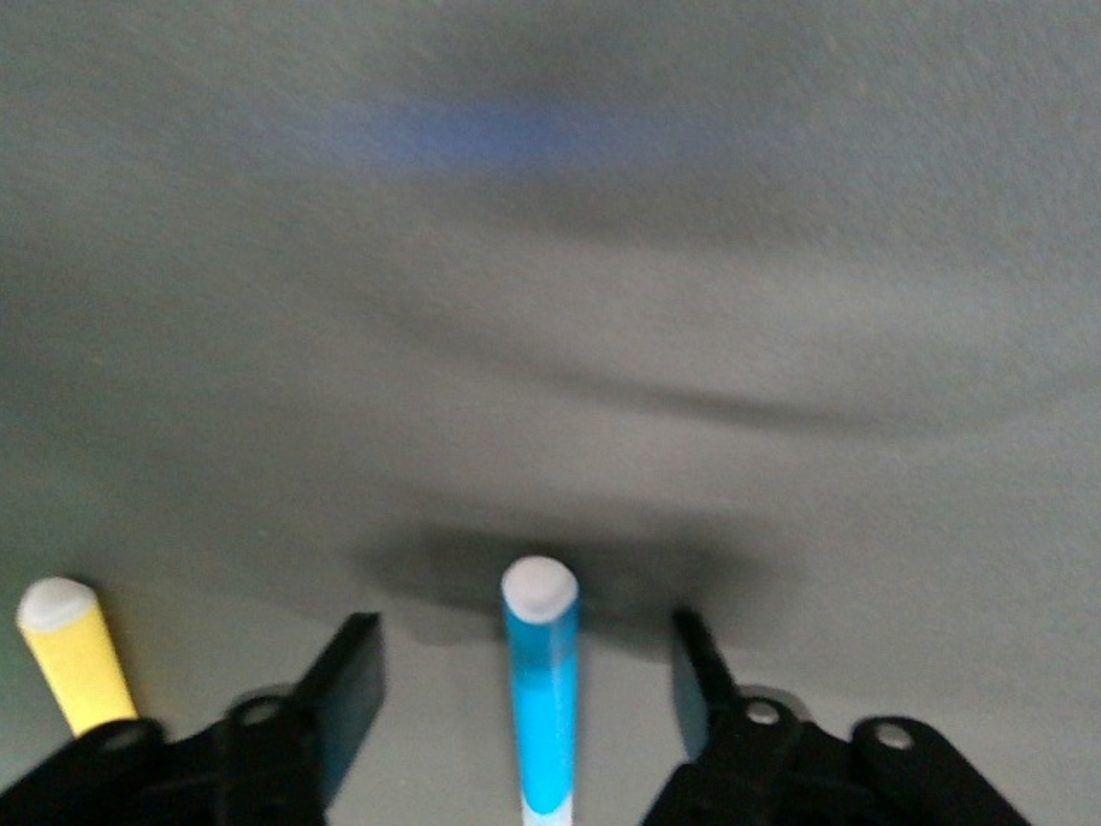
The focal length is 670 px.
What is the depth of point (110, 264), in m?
0.111
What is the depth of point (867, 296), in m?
0.097
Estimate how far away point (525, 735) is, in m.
0.160
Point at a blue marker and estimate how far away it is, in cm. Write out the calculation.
Location: (537, 584)
Endpoints: (513, 694), (577, 688)
Size in pixels = sqrt((577 - 513)**2 + (694 - 688)**2) = 64 px
True size ~ 1.4 cm
Depth = focal length * true size / size in pixels = 670 * 1.4 / 64 = 14.7 cm
